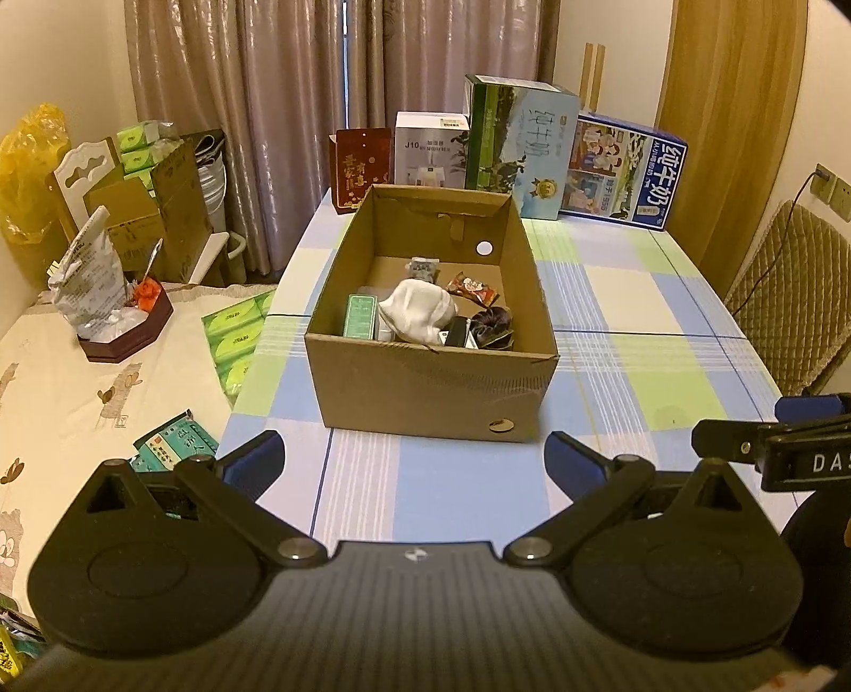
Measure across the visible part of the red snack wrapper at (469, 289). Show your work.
Physical span ≈ 7.0 cm
Endpoints: (451, 280), (493, 301)
Span in pixels = √((493 − 451)² + (301 − 280)²) = 47 px
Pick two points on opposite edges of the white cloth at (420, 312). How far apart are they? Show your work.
Physical span ≈ 8.0 cm
Endpoints: (389, 297), (446, 325)
Span in pixels = √((446 − 389)² + (325 − 297)²) = 64 px
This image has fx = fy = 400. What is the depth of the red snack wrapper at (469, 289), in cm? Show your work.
Distance from the camera = focal length × physical span ÷ span in pixels = 400 × 7.0 ÷ 47 = 59.6 cm
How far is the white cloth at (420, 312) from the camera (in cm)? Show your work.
Distance from the camera = focal length × physical span ÷ span in pixels = 400 × 8.0 ÷ 64 = 50.0 cm
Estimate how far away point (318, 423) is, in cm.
40.8
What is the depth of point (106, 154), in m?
1.008
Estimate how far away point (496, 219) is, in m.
0.574
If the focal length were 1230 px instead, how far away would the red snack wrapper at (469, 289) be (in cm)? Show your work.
Distance from the camera = focal length × physical span ÷ span in pixels = 1230 × 7.0 ÷ 47 = 183.2 cm
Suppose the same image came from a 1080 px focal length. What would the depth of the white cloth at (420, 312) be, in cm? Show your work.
Distance from the camera = focal length × physical span ÷ span in pixels = 1080 × 8.0 ÷ 64 = 135.0 cm
